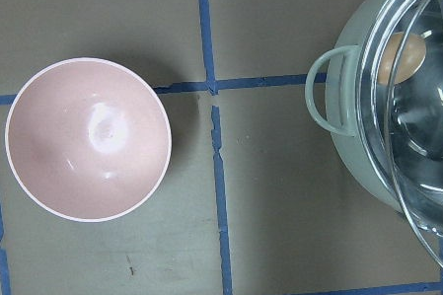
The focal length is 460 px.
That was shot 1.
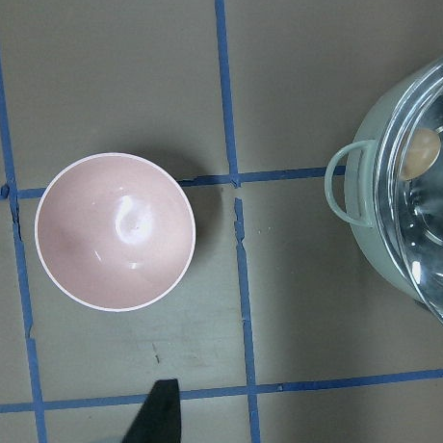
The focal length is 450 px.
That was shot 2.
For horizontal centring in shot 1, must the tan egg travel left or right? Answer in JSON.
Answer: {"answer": "left"}
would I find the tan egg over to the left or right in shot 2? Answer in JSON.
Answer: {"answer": "right"}
